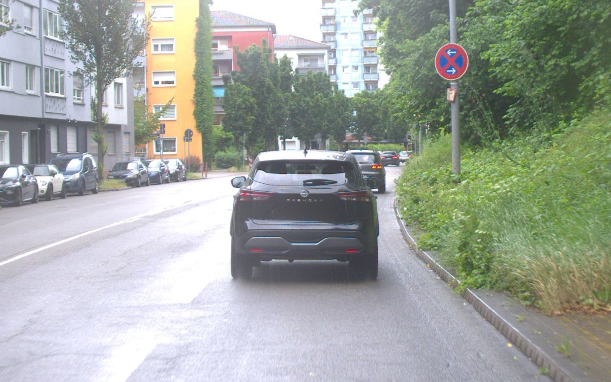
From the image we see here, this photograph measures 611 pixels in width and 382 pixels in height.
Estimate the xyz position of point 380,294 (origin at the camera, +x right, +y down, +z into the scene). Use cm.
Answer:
(85, 116, 1538)

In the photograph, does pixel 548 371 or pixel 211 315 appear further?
pixel 211 315

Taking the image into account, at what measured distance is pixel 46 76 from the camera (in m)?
68.0

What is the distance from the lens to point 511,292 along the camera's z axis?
14084 mm

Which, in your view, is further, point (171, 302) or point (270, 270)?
point (270, 270)

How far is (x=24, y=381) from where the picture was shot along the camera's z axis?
9.55 metres

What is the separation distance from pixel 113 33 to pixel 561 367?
186 ft

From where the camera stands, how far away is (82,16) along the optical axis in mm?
65035

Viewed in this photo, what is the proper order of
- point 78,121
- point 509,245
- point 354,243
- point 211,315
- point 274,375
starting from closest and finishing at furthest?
point 274,375 → point 211,315 → point 509,245 → point 354,243 → point 78,121

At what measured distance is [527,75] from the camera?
26775mm

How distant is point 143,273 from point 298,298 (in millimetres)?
3028

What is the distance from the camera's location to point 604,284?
12.2m

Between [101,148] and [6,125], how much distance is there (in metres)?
18.6

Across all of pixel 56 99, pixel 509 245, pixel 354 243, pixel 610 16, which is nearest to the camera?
pixel 509 245

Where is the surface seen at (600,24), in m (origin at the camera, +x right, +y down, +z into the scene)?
(5.68, -3.18, 26.28)

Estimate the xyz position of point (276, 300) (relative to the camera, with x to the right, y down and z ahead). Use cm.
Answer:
(-31, 116, 1455)

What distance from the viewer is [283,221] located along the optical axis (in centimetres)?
1579

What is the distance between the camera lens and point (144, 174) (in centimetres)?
7052

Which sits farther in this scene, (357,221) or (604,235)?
(357,221)

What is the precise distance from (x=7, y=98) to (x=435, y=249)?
42567mm

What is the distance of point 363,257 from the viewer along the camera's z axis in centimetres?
1584

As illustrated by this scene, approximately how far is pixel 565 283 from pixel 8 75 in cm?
5165

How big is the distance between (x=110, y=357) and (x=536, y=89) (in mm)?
17336
